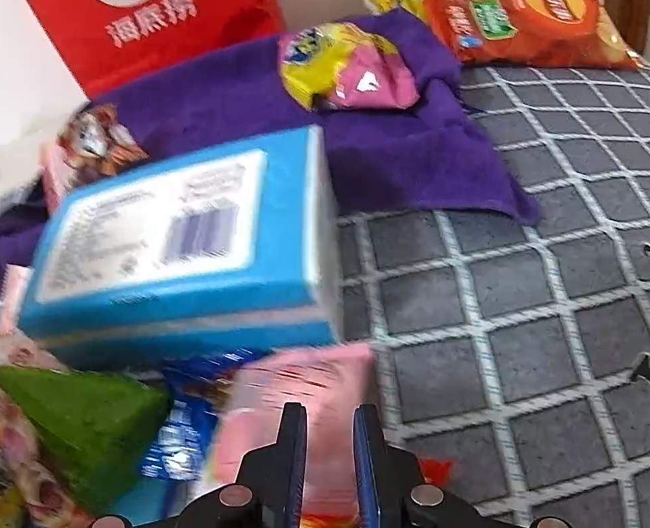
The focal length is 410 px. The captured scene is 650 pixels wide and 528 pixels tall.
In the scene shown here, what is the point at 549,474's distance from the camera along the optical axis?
121mm

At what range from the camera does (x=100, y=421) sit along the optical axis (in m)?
0.145

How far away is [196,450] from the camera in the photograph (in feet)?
0.486

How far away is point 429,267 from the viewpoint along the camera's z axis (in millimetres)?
192

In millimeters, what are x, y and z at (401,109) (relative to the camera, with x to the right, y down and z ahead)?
(50, -104, 260)

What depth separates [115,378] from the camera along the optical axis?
0.160m

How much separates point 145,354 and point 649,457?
0.223 meters

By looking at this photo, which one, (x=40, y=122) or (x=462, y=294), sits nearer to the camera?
(x=462, y=294)

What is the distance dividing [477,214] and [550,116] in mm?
117

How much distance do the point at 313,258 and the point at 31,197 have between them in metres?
0.285

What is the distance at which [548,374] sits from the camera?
0.147m

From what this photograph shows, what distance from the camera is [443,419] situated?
14.7 centimetres

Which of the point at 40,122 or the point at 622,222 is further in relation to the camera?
the point at 40,122

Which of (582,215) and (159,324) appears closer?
(159,324)

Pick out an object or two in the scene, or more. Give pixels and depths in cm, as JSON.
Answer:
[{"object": "pink snack packet", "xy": [312, 391], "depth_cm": 11.8}, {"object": "grey checked bedspread", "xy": [553, 324], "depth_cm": 15.9}, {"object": "blue box", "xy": [185, 250], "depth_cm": 15.0}, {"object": "green triangular packet", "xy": [84, 425], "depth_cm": 14.0}, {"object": "red wrapper", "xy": [339, 525], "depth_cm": 10.7}, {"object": "dark blue packet", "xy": [178, 438], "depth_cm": 15.5}]

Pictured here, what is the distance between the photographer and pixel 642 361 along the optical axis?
0.136 metres

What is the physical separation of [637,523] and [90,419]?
0.222 metres

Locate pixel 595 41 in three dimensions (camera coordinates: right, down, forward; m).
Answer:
(0.233, -0.203, 0.265)
